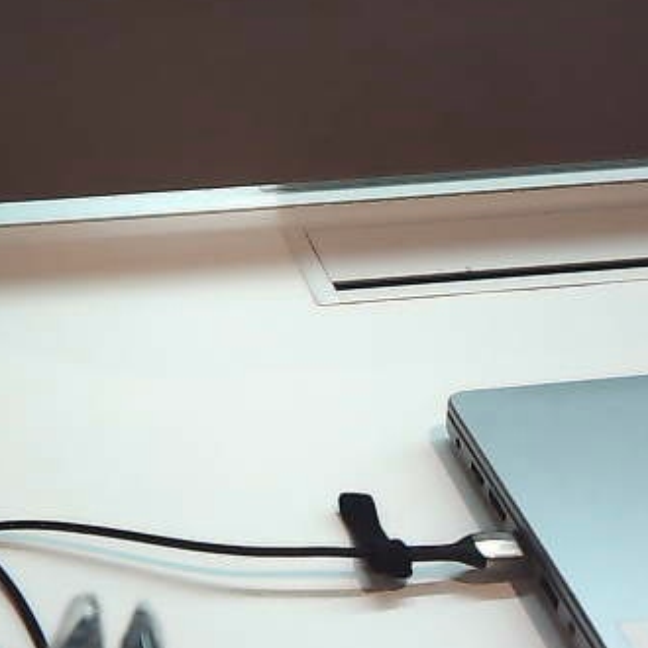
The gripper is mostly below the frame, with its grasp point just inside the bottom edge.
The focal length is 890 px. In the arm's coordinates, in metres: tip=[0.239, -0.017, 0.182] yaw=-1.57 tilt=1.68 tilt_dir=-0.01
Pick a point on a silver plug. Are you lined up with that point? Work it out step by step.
Silver plug: at (497, 552)
Where the gripper would land, going straight down: below the image
Gap right in the image ≈ 0.105 m
Gap up in the image ≈ 0.180 m
Image right, in the arm's axes = (cos(yaw), sin(yaw)) = (cos(-1.57), sin(-1.57)) = (0.001, -1.000)
Image up, in the arm's axes = (-sin(yaw), cos(yaw)) = (1.000, 0.001)
Move = gap right * image right + gap up * image up = 0.105 * (0.001, -1.000) + 0.180 * (1.000, 0.001) = (0.180, -0.105) m
Goal = tip + move = (0.239, -0.017) + (0.180, -0.105) = (0.419, -0.122) m
Distance to move = sqrt(0.180^2 + (-0.105)^2) = 0.208 m
Lined up (within 0.02 m)? 0.208 >= 0.02, so no
